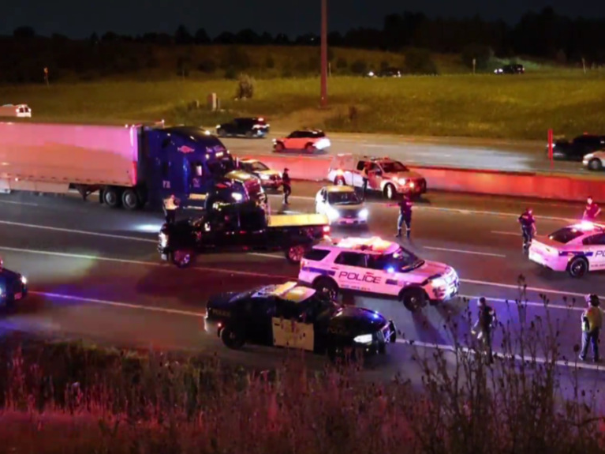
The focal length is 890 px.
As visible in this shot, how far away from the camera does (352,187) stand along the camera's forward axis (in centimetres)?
3203

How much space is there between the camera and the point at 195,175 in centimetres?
3105

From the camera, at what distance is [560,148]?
146ft

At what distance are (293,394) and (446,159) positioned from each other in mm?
38203

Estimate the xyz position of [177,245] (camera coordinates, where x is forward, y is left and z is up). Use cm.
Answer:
(2334, 331, -50)

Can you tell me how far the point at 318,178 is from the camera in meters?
38.0

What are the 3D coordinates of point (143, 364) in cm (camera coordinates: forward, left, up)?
(1318, 238, -205)

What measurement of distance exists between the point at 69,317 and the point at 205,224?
557 centimetres

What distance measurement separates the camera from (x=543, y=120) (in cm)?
5936

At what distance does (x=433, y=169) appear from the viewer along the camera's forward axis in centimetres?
3553

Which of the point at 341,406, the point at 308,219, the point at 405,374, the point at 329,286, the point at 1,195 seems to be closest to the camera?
the point at 341,406

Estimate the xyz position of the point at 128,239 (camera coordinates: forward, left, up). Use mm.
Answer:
(26944, 5320, -385)

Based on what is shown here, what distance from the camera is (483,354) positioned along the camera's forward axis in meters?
6.72

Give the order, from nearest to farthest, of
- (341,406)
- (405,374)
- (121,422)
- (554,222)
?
1. (341,406)
2. (121,422)
3. (405,374)
4. (554,222)

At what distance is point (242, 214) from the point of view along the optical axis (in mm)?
23450

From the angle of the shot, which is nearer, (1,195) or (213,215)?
(213,215)

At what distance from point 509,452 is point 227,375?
22.8 ft

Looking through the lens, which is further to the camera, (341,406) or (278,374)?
(278,374)

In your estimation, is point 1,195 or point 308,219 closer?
point 308,219

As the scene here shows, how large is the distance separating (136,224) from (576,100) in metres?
44.1

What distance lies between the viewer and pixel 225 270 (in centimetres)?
2331

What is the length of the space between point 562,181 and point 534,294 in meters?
13.0

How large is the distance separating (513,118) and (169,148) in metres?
36.1
